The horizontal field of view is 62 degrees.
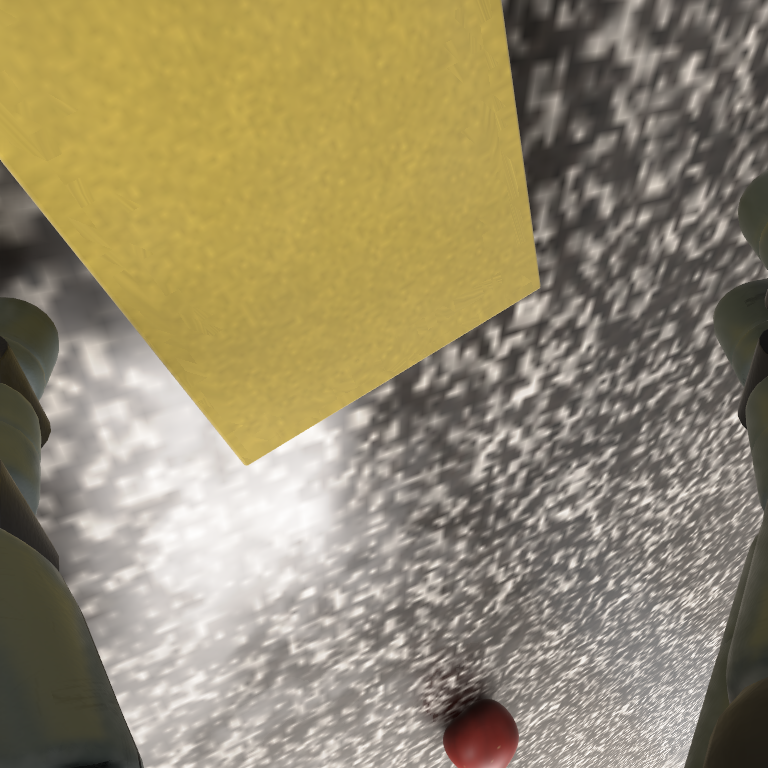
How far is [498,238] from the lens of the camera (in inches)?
6.03

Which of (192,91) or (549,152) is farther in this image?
(549,152)

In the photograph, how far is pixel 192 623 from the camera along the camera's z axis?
23.6 centimetres

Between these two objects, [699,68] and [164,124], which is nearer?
[164,124]

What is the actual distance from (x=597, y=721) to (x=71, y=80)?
69.1cm

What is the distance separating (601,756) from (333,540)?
660 mm

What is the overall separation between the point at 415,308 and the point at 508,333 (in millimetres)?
77

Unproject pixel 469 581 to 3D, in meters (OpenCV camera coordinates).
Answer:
(0.043, 0.098, 0.320)

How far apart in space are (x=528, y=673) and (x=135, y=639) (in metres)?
0.307

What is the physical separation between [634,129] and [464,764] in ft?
1.229

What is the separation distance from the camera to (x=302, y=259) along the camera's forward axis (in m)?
0.132

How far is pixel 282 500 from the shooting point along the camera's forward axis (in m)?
0.219

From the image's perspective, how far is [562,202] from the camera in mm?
198

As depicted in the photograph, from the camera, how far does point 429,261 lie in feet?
0.484

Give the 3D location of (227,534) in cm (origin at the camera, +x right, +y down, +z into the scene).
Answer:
(-5.3, 5.1, 21.6)

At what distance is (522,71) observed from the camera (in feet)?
0.539

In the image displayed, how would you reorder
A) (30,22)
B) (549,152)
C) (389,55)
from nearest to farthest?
(30,22), (389,55), (549,152)

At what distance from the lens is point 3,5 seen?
3.42 inches

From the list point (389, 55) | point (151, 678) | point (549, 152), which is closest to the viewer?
point (389, 55)

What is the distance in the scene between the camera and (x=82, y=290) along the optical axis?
14.5 centimetres

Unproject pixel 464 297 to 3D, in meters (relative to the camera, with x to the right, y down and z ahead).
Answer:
(0.020, -0.021, 0.159)

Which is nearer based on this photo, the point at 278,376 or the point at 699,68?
the point at 278,376

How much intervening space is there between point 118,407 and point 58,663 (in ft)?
0.378
